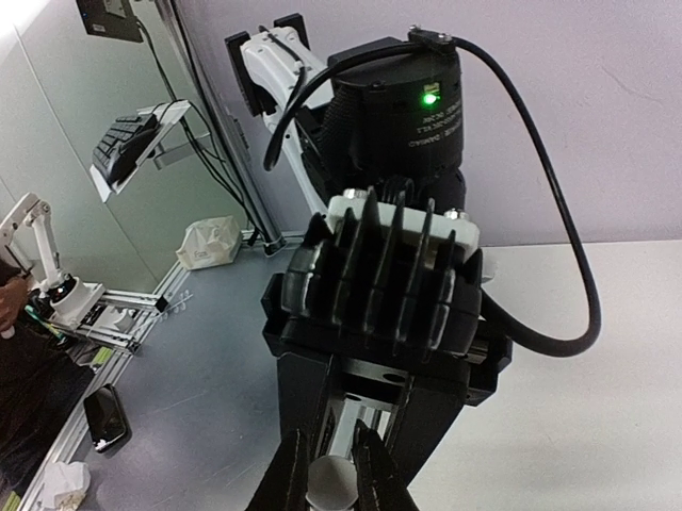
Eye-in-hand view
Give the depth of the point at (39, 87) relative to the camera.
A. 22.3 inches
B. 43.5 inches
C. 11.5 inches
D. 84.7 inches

B. 43.5 inches

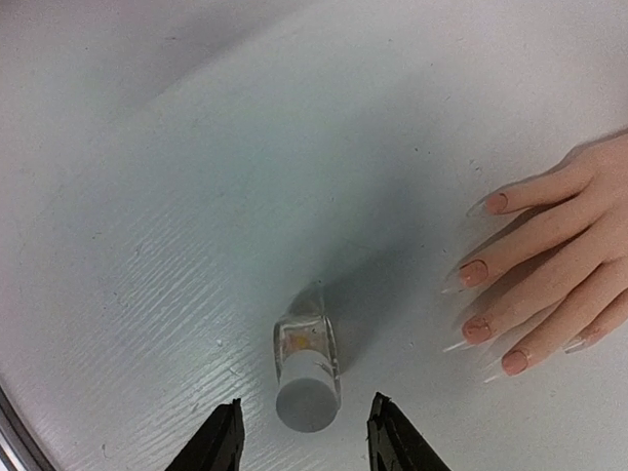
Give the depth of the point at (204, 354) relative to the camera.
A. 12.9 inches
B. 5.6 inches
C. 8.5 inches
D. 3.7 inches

B. 5.6 inches

